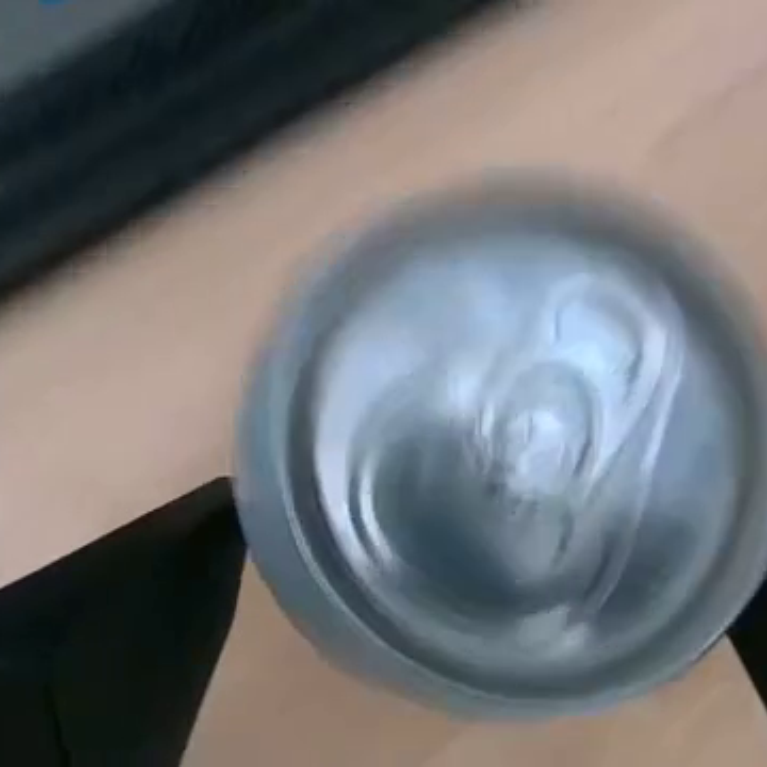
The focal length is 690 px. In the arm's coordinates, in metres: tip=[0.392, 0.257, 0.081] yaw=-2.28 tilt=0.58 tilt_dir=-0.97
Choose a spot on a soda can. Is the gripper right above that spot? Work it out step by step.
Soda can: at (510, 450)
Where the gripper would land: (482, 510)
Error right in the picture ≈ -0.007 m, after correcting for the viewing angle (in raw pixels, the point is right of the landing spot)
Error up in the picture ≈ 0.004 m
Picture right, in the arm's axes = (cos(yaw), sin(yaw)) = (cos(-2.28), sin(-2.28)) = (-0.651, -0.759)
Picture up, in the arm's axes = (-sin(yaw), cos(yaw)) = (0.759, -0.651)
Move = error right × picture right + error up × picture up = -0.007 × (-0.651, -0.759) + 0.004 × (0.759, -0.651) = (0.008, 0.003) m
Goal = tip + move = (0.392, 0.257) + (0.008, 0.003) = (0.400, 0.260) m
Length of the move = √(0.008² + 0.003²) = 0.009 m
Lined up (within 0.02 m)? 0.009 < 0.02, so yes
